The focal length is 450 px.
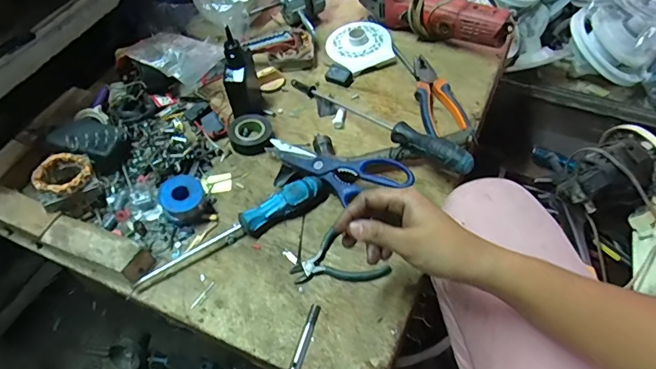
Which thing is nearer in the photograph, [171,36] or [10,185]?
[10,185]

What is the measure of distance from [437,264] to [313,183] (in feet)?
0.772

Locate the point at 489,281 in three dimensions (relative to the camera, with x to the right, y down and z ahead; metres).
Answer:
(0.132, 0.080, 0.368)

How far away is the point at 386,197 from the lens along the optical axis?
0.402 metres

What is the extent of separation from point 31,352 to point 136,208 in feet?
1.594

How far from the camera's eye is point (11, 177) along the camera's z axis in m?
0.602

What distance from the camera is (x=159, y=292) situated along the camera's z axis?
1.699 feet

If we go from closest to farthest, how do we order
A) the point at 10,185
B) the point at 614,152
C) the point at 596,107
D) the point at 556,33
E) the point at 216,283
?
the point at 216,283 < the point at 10,185 < the point at 614,152 < the point at 596,107 < the point at 556,33

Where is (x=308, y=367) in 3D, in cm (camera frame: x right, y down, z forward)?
(-2.0, 18.6, 45.8)

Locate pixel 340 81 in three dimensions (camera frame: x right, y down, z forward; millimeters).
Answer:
(20, -160, 704)

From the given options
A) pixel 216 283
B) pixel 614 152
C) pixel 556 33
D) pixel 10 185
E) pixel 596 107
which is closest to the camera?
pixel 216 283

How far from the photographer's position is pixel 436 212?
38.9 centimetres

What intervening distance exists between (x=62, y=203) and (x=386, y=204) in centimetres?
41.1

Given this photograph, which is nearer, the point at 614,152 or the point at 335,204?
the point at 335,204

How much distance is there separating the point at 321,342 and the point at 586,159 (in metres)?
0.533

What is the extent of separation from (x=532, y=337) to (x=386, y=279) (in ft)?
0.516

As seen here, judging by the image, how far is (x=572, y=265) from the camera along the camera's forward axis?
1.476 feet

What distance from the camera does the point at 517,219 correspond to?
472 mm

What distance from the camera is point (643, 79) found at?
0.804m

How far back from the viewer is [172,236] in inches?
22.18

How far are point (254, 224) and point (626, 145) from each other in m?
0.589

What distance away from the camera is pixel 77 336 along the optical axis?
0.841m

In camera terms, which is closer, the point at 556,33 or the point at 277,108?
the point at 277,108
